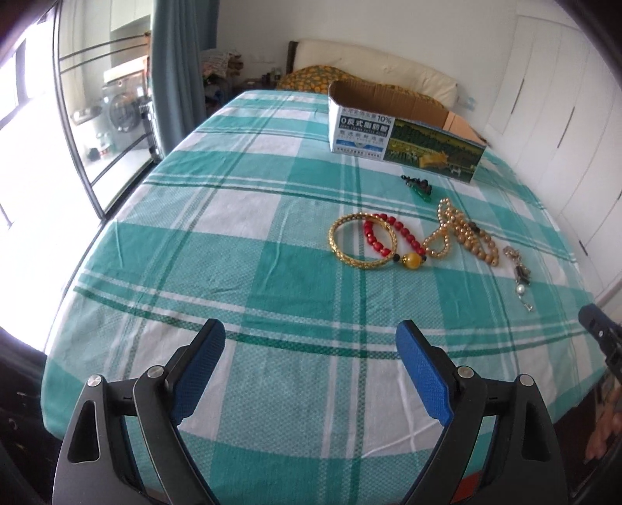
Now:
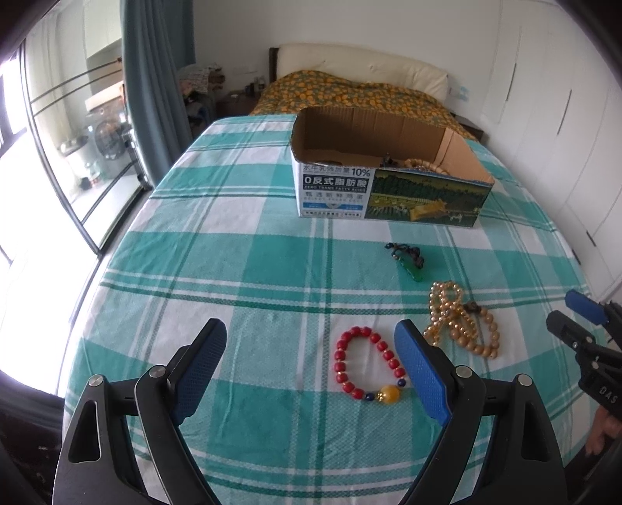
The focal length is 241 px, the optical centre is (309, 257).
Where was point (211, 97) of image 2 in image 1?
[228, 82]
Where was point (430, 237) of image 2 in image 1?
[435, 181]
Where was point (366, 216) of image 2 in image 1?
[385, 158]
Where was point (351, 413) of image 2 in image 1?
[386, 275]
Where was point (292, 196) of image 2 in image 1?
[326, 141]
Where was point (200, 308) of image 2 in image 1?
[250, 194]
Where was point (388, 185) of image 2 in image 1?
[404, 133]
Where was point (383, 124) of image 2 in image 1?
[398, 102]
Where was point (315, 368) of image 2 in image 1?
[353, 238]
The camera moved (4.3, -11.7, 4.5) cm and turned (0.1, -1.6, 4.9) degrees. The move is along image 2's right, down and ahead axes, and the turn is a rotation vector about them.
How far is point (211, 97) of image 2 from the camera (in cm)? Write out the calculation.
In image 1: (228, 82)
Lens distortion: too large to triangulate
Depth by eye ≈ 170.2 cm
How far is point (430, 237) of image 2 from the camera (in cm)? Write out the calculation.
In image 1: (435, 181)
Lens distortion: too large to triangulate
Depth by eye ≈ 29.7 cm
